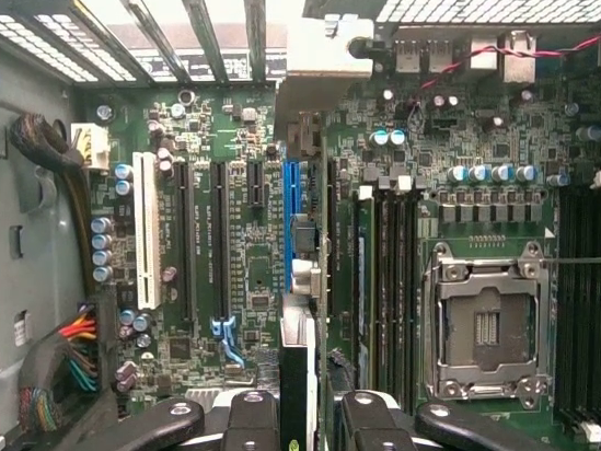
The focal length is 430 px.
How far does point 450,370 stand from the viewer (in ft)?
0.841

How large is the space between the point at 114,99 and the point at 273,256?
127 millimetres

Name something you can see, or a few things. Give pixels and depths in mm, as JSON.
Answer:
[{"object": "graphics card", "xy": [298, 400], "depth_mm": 122}, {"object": "motherboard", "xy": [216, 269], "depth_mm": 245}]

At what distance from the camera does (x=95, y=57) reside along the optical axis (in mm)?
190

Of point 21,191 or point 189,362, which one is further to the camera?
point 189,362

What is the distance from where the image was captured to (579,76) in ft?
0.825

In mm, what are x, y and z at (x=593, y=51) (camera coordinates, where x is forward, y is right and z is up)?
(237, 157, 93)

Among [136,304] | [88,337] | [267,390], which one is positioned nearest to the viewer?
[267,390]

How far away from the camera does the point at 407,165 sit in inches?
9.94

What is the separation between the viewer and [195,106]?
24.2cm

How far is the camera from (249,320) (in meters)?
0.250

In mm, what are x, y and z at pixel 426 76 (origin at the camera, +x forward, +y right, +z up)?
(245, 70, 84)

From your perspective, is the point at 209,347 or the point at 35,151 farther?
the point at 209,347

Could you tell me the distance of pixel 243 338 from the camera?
0.250 meters

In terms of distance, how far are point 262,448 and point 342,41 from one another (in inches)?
3.96

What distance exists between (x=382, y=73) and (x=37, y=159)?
180 mm

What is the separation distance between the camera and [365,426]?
0.095 metres

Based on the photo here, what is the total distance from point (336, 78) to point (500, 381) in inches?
8.82
